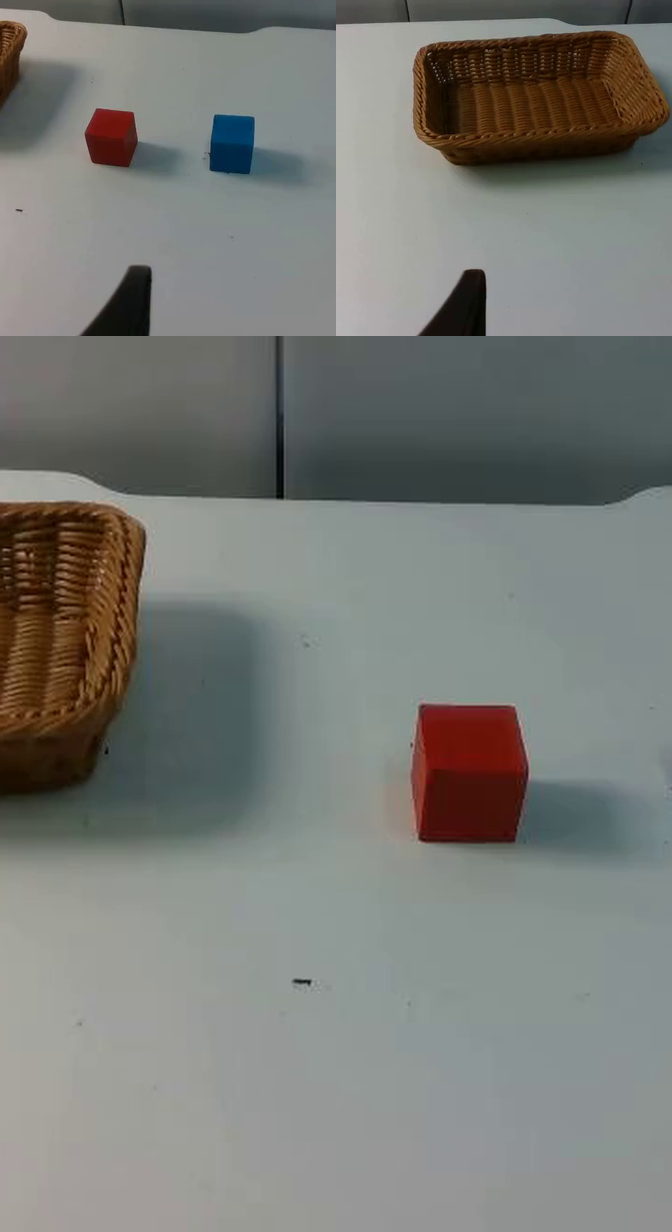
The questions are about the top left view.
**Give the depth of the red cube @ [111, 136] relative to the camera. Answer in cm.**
51.2 centimeters

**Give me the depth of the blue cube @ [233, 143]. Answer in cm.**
49.6 centimeters

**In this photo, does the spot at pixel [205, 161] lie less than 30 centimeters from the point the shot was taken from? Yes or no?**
no

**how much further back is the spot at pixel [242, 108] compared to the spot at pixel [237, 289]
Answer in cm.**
19.0 centimeters

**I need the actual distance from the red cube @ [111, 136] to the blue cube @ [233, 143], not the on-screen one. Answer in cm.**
14.2 centimeters

